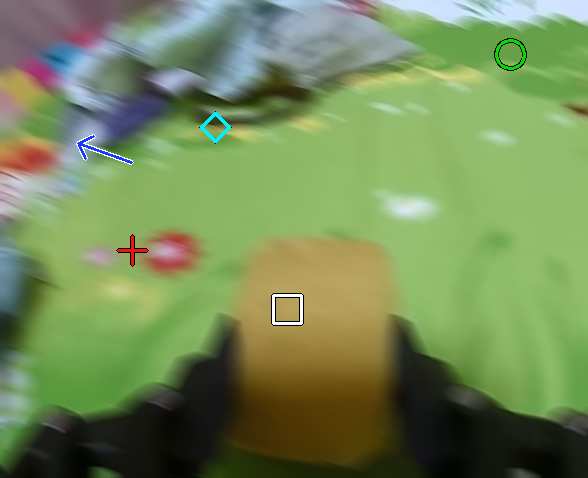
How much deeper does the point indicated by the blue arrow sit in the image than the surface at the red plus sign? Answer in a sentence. The depth offset of the point indicated by the blue arrow relative to the surface at the red plus sign is 10.9 cm.
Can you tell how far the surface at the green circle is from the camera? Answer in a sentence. From where the picture was taken, the surface at the green circle is about 24.7 cm away.
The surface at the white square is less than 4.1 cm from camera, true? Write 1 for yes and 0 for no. 0
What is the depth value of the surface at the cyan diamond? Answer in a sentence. The surface at the cyan diamond is at a depth of 27.8 cm.
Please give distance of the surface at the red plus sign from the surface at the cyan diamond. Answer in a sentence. The real-world distance between the surface at the red plus sign and the surface at the cyan diamond is approximately 12.2 cm.
